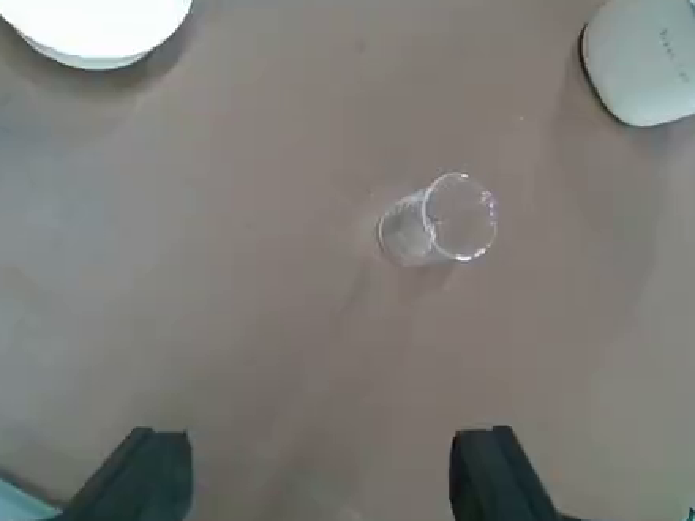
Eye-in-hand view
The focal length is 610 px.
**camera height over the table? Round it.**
40cm

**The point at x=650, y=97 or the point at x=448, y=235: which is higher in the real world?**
the point at x=650, y=97

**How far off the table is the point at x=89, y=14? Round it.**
2cm

